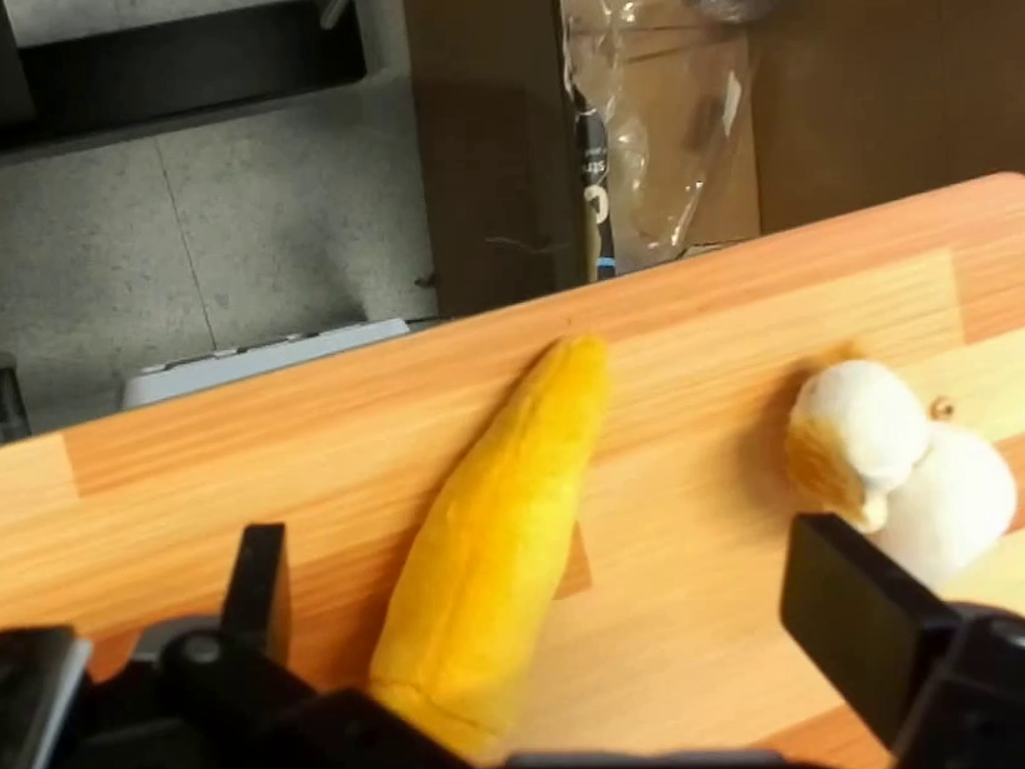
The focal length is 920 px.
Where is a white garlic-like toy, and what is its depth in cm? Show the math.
Position in the image: (954, 502)
Edge pixels: (904, 481), (999, 539)
Apparent span = √((999 − 904)² + (539 − 481)²) = 111 px
Real span ≈ 2.8 cm
Distance = focal length × real span / apparent span = 920 × 2.8 / 111 = 23.2 cm
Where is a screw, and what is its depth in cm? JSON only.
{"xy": [199, 645], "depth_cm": 11.3}
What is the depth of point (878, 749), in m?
0.27
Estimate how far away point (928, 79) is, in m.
0.69
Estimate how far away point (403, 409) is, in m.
0.23
